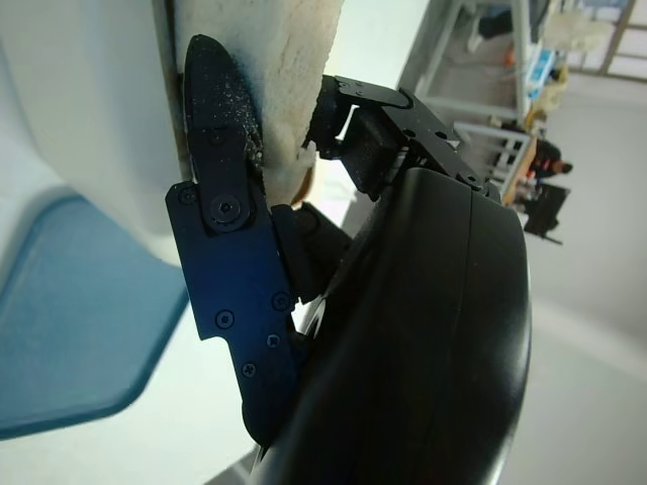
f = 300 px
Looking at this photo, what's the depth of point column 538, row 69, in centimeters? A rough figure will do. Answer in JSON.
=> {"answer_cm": 132}
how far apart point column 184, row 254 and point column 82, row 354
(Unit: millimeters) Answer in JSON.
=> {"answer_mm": 329}
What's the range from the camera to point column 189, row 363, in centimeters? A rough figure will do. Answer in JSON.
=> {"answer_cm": 43}
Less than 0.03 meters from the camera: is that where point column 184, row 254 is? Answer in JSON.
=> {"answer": false}
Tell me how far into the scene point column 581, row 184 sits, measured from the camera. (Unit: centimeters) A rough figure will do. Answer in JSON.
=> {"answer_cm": 318}
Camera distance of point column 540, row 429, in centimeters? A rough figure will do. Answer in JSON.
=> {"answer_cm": 256}
